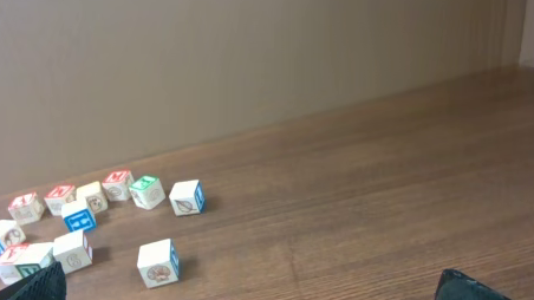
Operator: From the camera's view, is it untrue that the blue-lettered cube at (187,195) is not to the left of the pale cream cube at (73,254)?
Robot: no
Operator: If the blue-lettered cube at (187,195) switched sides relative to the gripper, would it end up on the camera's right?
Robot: yes
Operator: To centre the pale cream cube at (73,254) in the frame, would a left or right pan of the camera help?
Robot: left
